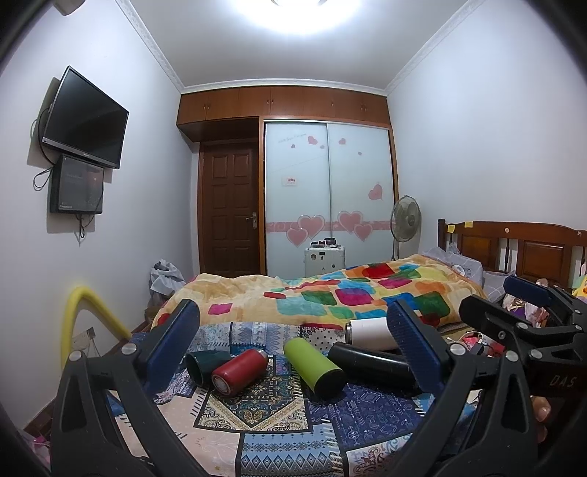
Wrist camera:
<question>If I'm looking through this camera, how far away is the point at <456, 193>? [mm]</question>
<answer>roughly 1420 mm</answer>
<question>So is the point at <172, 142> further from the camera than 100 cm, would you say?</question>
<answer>yes</answer>
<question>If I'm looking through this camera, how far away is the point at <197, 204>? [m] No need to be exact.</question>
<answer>roughly 2.83 m</answer>
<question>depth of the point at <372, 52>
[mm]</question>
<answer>roughly 1568 mm</answer>
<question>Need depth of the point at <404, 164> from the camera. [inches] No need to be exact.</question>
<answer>roughly 87 in</answer>
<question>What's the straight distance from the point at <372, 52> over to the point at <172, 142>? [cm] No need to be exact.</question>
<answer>roughly 234 cm</answer>
